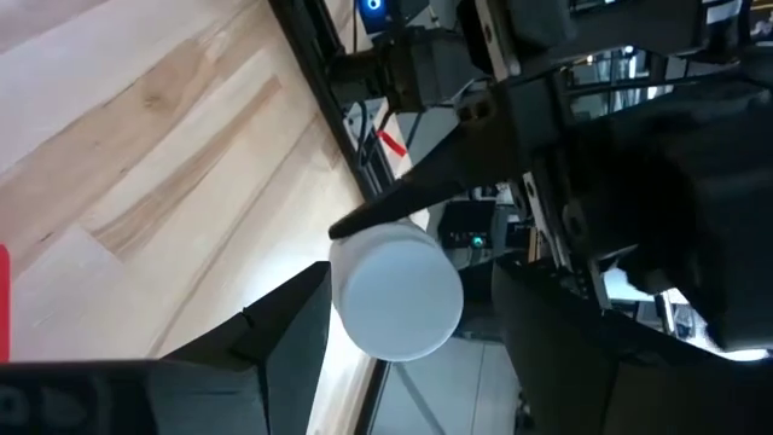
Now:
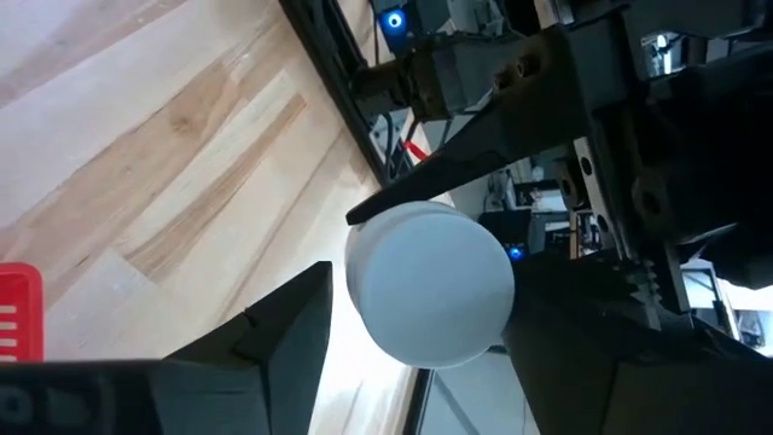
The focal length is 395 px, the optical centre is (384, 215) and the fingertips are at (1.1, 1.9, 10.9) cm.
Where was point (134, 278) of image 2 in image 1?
[100, 256]
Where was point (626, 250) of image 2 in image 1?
[561, 260]
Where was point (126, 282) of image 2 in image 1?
[91, 259]
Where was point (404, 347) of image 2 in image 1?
[376, 344]
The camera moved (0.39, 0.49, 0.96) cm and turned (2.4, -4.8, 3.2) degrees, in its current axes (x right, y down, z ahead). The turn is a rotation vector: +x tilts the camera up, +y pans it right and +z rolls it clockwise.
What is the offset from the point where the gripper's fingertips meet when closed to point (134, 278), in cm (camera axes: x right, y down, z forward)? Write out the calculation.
Match in image 1: (100, 256)
Lens distortion: small
With the camera's turn undone = (100, 256) rotated by (-2.4, 4.8, -3.2) degrees = (149, 284)
Disparity in x = 149 - 134 = 15 px
Pixels from centre = 149 - 384 = -235 px
Depth = (focal length * move right - pixels from centre * move ahead) / disparity = (395 * 0.39 - (-235) * 0.96) / 15 = (154.05 - (-225.6)) / 15 = 379.65 / 15 = 25.3 cm
Right of the camera: about -16.2 cm
Down from the camera: about 4.1 cm
Offset = (right, down, depth) - fingertips = (-16.2, 4.1, 25.3) - (1.1, 1.9, 10.9) = (-17.3, 2.2, 14.4) cm
Between the fingers? no
